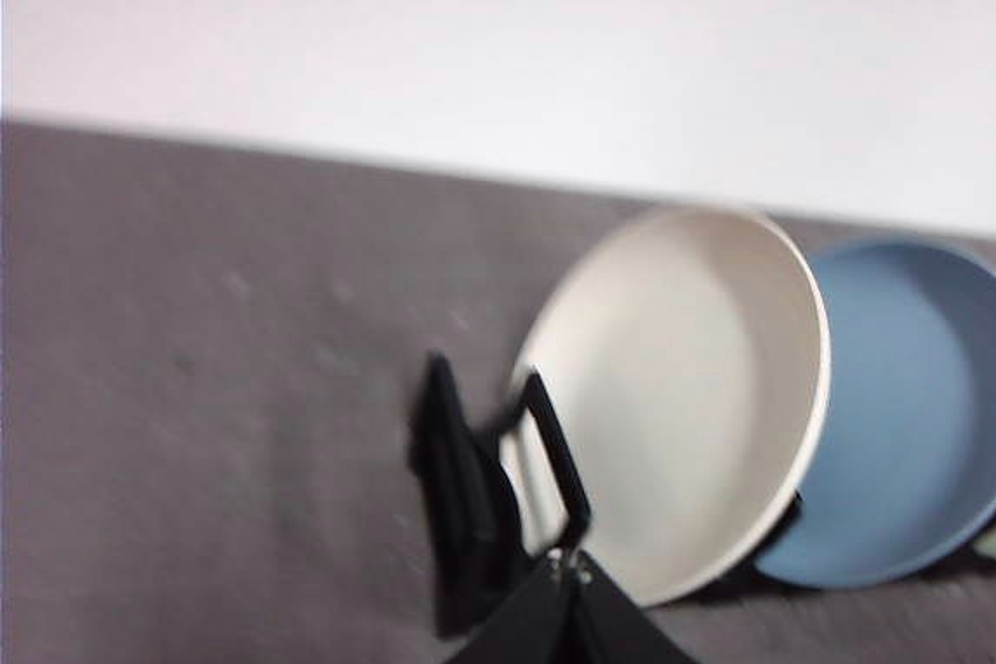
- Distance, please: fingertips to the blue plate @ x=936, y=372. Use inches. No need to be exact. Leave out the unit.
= 14
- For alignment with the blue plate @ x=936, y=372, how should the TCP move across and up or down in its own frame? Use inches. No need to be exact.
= right 8, down 2
